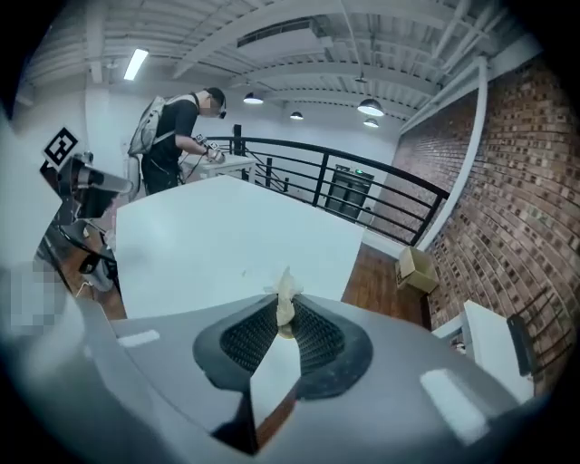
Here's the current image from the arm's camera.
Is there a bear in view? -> no
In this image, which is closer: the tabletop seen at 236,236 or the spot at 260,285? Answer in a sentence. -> Between the tabletop seen at 236,236 and the spot at 260,285, the lens is nearest to the spot at 260,285.
